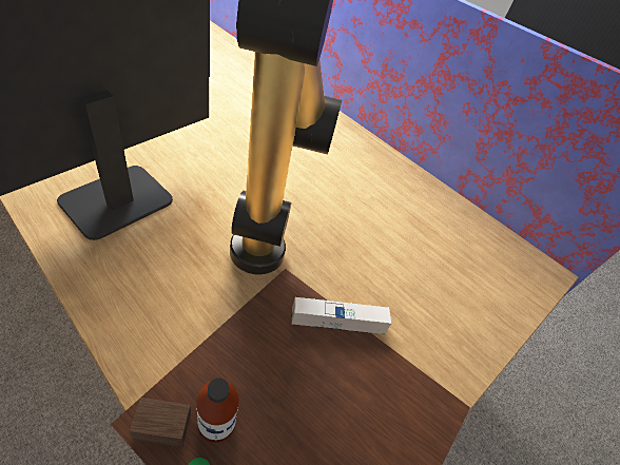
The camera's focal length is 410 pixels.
Compute the depth of the spot at x=40, y=305 in camera coordinates.
a. 137.4 cm
b. 243.8 cm
Answer:
a
Measure the straight-line distance from the spot at x=220, y=296 to the bottle @ x=217, y=410.
a. 29.5 cm
b. 63.6 cm
Answer:
a
I'd like the distance from the camera to the bottle @ x=217, y=410.
a. 27.1 cm
b. 55.5 cm
c. 232.2 cm
d. 113.5 cm
Answer:
b
